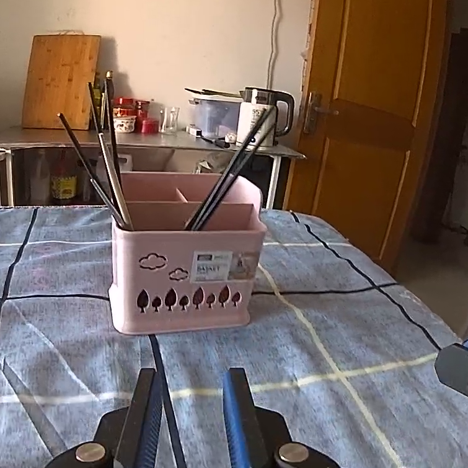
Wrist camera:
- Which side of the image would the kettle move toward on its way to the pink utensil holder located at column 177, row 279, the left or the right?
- left
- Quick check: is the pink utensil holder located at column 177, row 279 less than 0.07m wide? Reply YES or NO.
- NO
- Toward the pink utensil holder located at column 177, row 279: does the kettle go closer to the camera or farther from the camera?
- closer
